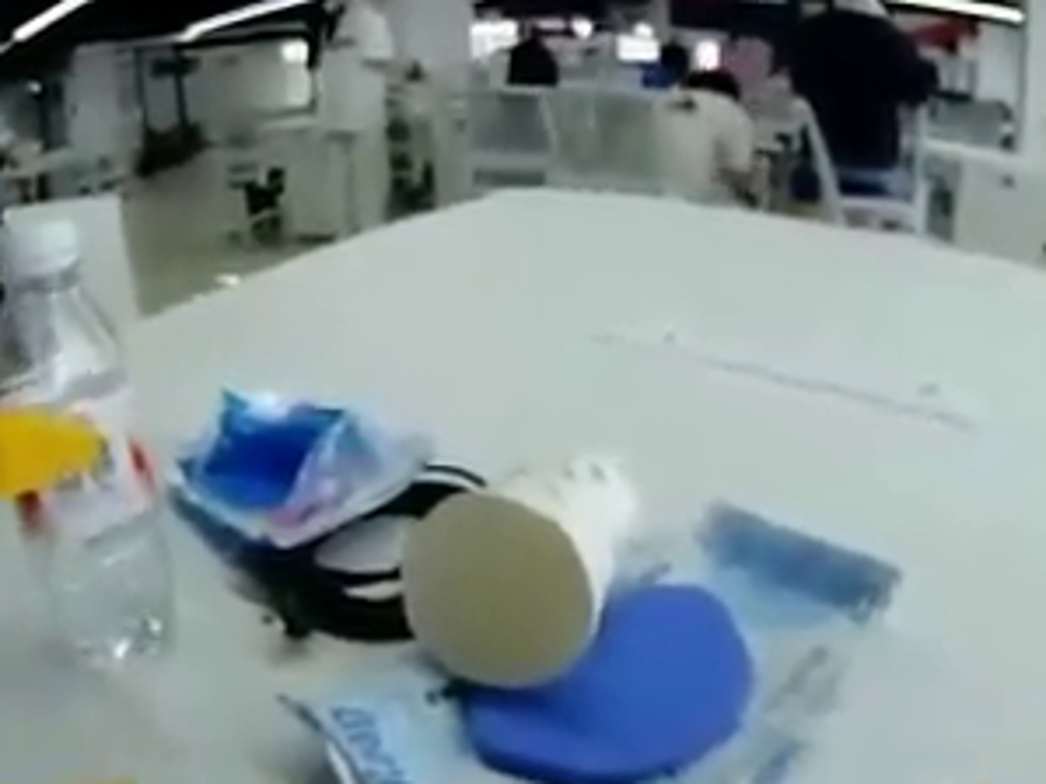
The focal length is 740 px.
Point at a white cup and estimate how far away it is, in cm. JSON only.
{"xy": [509, 568], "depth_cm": 23.0}
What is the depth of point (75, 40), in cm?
415.6
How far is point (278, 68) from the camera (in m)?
4.923
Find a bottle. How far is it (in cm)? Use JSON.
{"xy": [99, 526], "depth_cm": 24.0}
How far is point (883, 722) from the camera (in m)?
0.239
